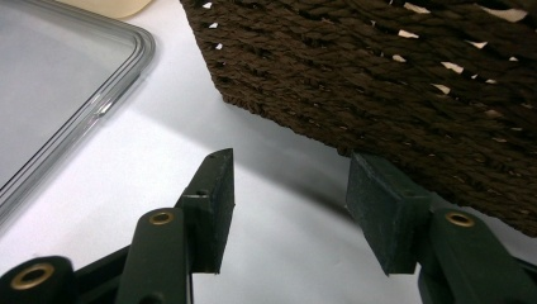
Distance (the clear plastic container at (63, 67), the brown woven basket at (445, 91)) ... 23.5 cm
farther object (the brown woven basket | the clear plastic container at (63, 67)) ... the clear plastic container
